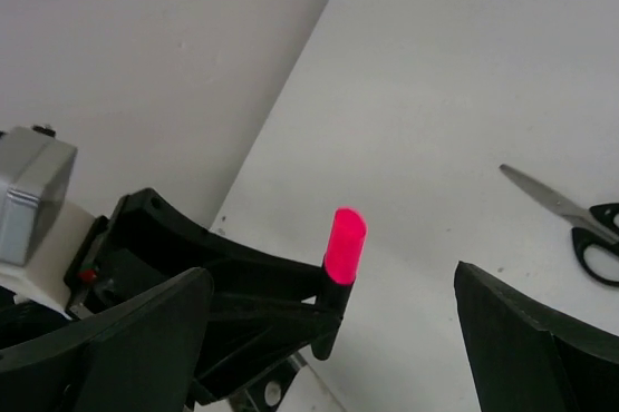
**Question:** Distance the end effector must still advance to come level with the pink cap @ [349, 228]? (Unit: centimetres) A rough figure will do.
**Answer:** 6 cm

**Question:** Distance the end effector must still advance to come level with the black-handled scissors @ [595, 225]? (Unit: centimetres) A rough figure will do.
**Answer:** 13 cm

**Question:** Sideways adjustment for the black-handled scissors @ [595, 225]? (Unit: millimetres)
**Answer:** right by 198 mm

